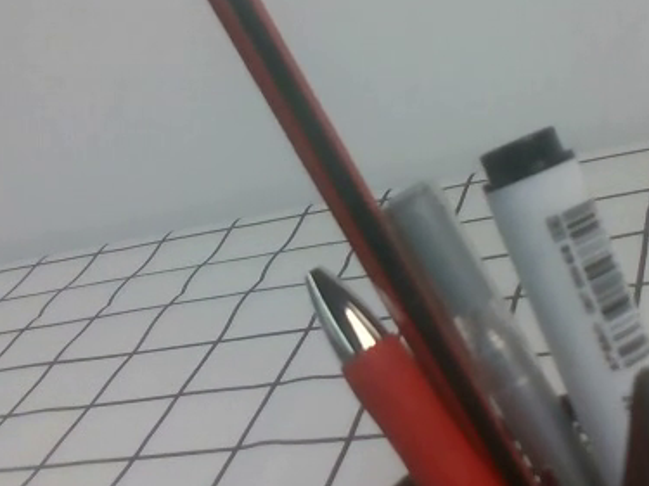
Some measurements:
<question>How far away from the viewer does the spot at column 321, row 422 sit? Round it.</question>
<answer>About 40 centimeters.</answer>
<question>Which lies at a shorter distance from the camera: the spot at column 127, row 102 or the spot at column 542, row 386?</question>
<answer>The spot at column 542, row 386.</answer>
<question>the camera and the spot at column 390, row 369 more than 8 centimeters apart?</question>
<answer>Yes.</answer>
<question>How much distance separates the camera from the spot at column 641, row 355? Round it.</question>
<answer>About 16 centimeters.</answer>
<question>What is the distance between the camera and the spot at column 513, row 220? Round it.</question>
<answer>About 16 centimeters.</answer>
<question>Length of the straight line joining the spot at column 127, row 102 and the spot at column 513, row 220? Round it.</question>
<answer>About 49 centimeters.</answer>
